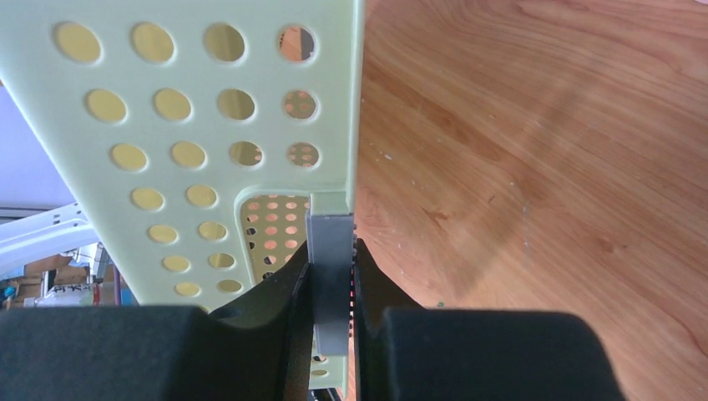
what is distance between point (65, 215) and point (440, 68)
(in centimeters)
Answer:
52.9
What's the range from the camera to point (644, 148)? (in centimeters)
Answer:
18.6
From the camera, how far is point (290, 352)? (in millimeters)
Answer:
72
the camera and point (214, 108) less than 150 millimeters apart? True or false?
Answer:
true
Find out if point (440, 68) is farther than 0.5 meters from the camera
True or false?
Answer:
false
